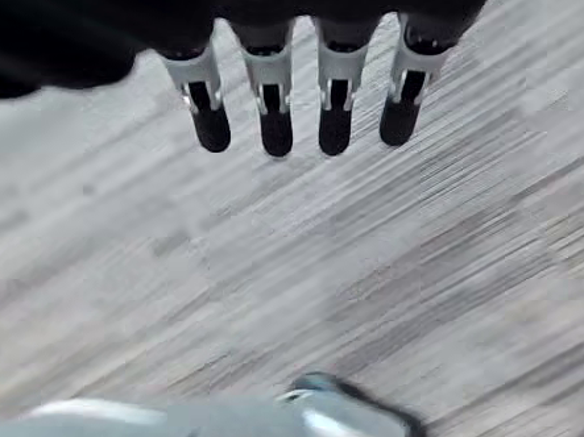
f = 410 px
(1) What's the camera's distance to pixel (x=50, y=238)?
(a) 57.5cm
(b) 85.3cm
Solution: (a) 57.5cm
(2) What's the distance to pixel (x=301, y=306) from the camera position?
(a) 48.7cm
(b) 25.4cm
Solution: (a) 48.7cm
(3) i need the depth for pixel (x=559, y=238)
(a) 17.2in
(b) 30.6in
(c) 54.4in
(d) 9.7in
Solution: (a) 17.2in
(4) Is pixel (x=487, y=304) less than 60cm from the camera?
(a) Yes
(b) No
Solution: (a) Yes
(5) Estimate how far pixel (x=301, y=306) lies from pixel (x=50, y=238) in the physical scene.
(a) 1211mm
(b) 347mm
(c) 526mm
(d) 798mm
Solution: (b) 347mm
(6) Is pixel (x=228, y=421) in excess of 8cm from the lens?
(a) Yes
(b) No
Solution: (a) Yes
